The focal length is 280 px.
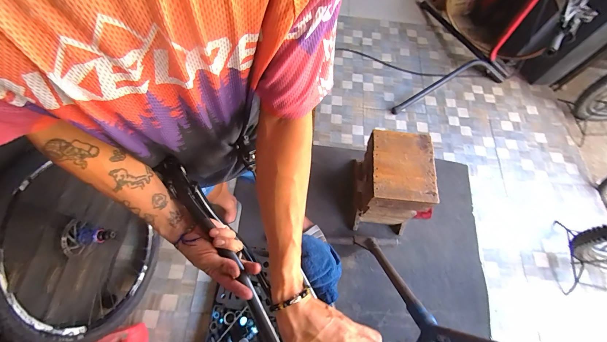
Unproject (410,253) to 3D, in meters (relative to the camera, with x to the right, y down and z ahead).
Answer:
(0.547, 0.419, 1.411)

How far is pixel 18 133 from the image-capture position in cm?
34.7

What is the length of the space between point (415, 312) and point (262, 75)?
32.85 inches

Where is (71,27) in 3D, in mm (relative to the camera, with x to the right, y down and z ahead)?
(-183, -113, 218)

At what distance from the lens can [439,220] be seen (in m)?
1.502

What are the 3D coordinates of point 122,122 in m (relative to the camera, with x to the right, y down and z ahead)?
(-0.225, -0.060, 0.342)

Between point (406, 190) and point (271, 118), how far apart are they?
85.9cm

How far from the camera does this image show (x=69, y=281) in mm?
1077

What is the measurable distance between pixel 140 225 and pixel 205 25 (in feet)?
4.766

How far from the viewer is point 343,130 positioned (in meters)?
1.714

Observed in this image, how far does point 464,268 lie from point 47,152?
5.347 ft

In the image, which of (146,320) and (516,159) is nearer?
(146,320)

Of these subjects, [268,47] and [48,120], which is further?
[48,120]

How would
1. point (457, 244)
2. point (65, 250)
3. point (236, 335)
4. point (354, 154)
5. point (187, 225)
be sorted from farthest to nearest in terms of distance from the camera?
point (354, 154)
point (457, 244)
point (236, 335)
point (65, 250)
point (187, 225)

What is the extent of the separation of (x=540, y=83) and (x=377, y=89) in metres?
1.078

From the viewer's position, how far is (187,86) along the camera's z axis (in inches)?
11.77

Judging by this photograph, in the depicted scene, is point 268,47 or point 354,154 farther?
point 354,154

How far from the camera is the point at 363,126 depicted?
5.678 feet

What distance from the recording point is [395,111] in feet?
5.790

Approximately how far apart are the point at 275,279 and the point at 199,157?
25.1 centimetres

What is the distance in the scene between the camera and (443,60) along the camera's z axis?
79.12 inches

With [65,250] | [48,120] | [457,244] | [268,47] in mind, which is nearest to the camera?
[268,47]

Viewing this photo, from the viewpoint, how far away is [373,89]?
1.856 m
